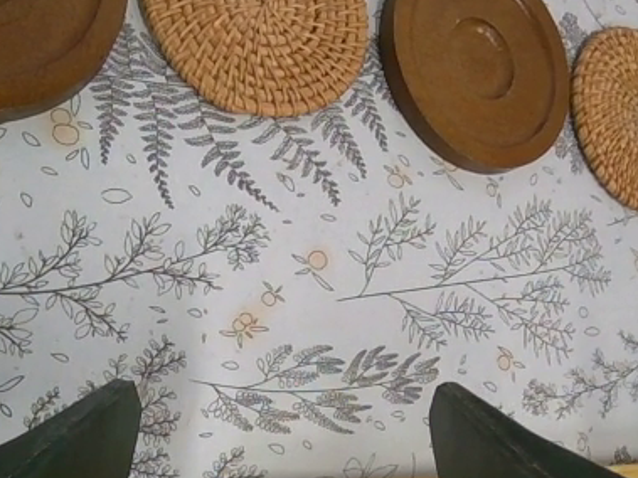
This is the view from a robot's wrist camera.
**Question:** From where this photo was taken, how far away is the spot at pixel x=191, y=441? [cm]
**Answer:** 22.7cm

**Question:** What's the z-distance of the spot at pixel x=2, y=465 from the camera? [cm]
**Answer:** 8.9cm

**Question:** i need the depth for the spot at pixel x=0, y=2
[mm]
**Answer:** 222mm

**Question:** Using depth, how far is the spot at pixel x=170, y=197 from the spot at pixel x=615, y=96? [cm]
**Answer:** 26.0cm

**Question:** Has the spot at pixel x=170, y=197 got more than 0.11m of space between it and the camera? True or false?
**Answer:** true

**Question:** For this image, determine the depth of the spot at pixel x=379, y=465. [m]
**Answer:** 0.262m

